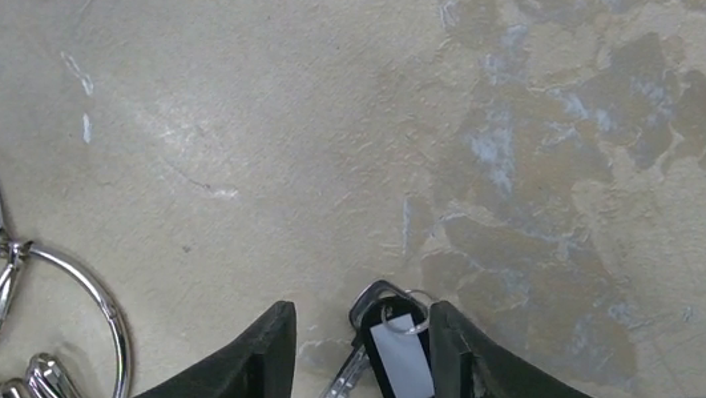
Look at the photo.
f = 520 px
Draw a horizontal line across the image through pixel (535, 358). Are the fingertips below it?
no
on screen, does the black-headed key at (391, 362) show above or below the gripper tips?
below
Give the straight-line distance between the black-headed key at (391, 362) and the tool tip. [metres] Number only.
0.037
